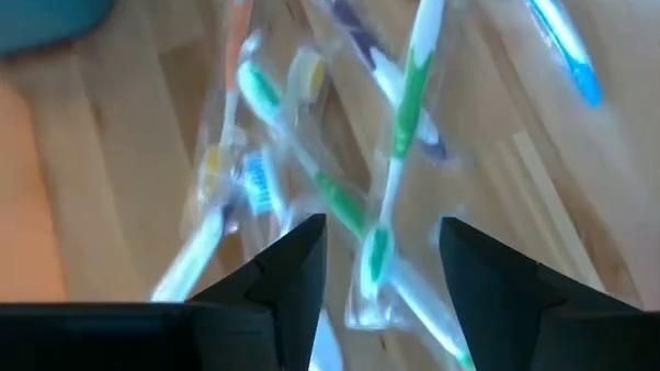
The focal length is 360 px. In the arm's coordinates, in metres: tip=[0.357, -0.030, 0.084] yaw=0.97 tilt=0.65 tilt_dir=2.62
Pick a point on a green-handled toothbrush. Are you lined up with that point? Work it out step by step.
Green-handled toothbrush: pixel (378, 244)
Going straight down, the gripper lands at: (382, 252)
Gap right in the picture ≈ -0.001 m
Gap up in the picture ≈ 0.004 m
Picture right, in the arm's axes = (cos(yaw), sin(yaw)) = (cos(0.97), sin(0.97)) = (0.565, 0.825)
Picture up, in the arm's axes = (-sin(yaw), cos(yaw)) = (-0.825, 0.565)
Move = gap right · picture right + gap up · picture up = -0.001 · (0.565, 0.825) + 0.004 · (-0.825, 0.565) = (-0.004, 0.001) m
Goal = tip + move = (0.357, -0.030) + (-0.004, 0.001) = (0.353, -0.029) m
Length of the move = √((-0.004)² + 0.001²) = 0.004 m
Lined up (within 0.02 m)? 0.004 < 0.02, so yes
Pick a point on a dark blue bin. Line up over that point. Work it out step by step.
Dark blue bin: pixel (55, 7)
Going straight down, the gripper lands at: (382, 252)
Gap right in the picture ≈ -0.159 m
Gap up in the picture ≈ 0.118 m
Picture right, in the arm's axes = (cos(yaw), sin(yaw)) = (cos(0.97), sin(0.97)) = (0.565, 0.825)
Picture up, in the arm's axes = (-sin(yaw), cos(yaw)) = (-0.825, 0.565)
Move = gap right · picture right + gap up · picture up = -0.159 · (0.565, 0.825) + 0.118 · (-0.825, 0.565) = (-0.187, -0.065) m
Goal = tip + move = (0.357, -0.030) + (-0.187, -0.065) = (0.170, -0.095) m
Length of the move = √((-0.187)² + (-0.065)²) = 0.198 m
Lined up before the move (within 0.02 m)? 0.198 ≥ 0.02, so no
